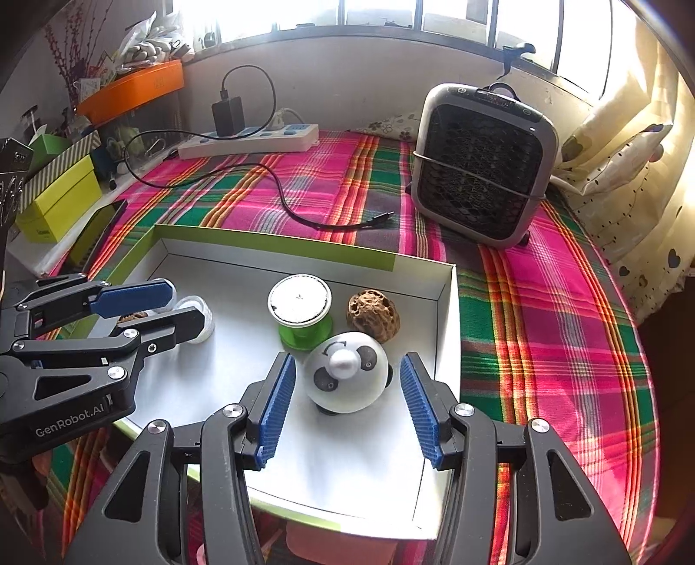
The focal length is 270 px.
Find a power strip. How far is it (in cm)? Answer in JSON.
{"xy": [295, 138], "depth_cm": 33.8}
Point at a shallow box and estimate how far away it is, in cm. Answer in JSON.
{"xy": [353, 473], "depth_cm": 10.9}
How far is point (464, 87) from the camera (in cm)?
14.7
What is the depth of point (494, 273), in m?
0.200
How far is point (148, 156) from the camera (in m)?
0.407
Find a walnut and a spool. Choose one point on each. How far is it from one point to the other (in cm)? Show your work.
Walnut: pixel (372, 314), depth ≈ 13.9 cm
Spool: pixel (300, 300), depth ≈ 13.7 cm
Offset in the image plane ≈ 3.8 cm
Depth offset = 13.9 − 13.7 = 0.2 cm
Straight-line distance = √(offset in the image plane² + depth offset²) = √(3.8² + 0.2²) = 3.8 cm
